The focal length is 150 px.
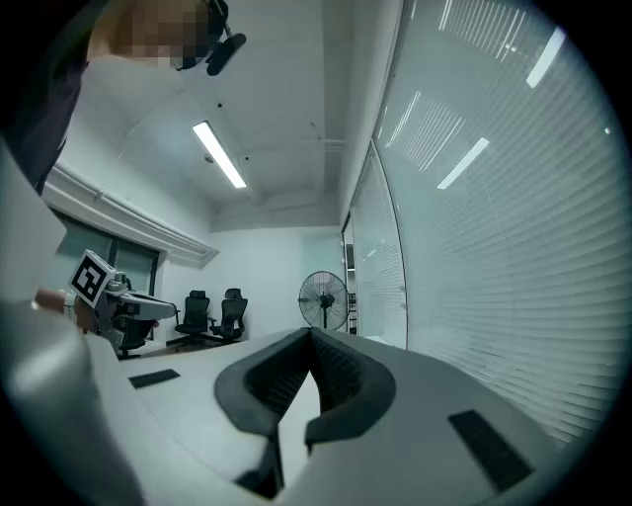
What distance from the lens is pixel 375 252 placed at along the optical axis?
3.925 ft

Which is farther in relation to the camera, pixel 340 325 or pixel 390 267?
pixel 340 325

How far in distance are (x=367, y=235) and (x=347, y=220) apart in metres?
1.14

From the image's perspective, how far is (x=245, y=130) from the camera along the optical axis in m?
1.73

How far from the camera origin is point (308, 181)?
10.059 ft

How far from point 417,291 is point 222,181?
3591 millimetres

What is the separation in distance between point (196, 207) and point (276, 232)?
1903 millimetres

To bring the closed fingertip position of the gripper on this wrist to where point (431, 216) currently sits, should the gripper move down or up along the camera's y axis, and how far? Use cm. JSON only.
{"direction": "up", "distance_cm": 20.9}

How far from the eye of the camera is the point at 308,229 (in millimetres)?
3048

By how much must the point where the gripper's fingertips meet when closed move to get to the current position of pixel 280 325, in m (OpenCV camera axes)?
(-0.609, 1.308, 2.494)

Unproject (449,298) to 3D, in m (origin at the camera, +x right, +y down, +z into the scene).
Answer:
(0.503, 0.169, 0.424)

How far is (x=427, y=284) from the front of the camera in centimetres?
56.4

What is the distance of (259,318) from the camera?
264.5cm

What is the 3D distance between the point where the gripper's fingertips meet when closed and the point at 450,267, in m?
0.60

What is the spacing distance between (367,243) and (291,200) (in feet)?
7.92

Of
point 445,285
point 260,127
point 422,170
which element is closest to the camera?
point 445,285

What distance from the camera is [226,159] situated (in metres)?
1.63

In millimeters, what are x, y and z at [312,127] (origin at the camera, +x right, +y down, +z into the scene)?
(-18, -1831, 1799)

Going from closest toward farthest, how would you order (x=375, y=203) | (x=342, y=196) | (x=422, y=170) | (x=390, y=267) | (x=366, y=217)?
(x=422, y=170), (x=390, y=267), (x=375, y=203), (x=366, y=217), (x=342, y=196)

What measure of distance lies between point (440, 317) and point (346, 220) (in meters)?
2.19

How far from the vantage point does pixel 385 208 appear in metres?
0.98

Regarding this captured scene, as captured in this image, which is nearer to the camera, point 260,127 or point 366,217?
point 366,217

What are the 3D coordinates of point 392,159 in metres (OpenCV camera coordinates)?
(0.506, -0.602, 0.799)

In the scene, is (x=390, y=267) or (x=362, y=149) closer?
(x=390, y=267)

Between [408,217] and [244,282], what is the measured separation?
295.5 centimetres

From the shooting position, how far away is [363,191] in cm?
145.4

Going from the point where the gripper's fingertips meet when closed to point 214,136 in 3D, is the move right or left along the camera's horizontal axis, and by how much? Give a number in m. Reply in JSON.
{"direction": "left", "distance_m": 1.149}
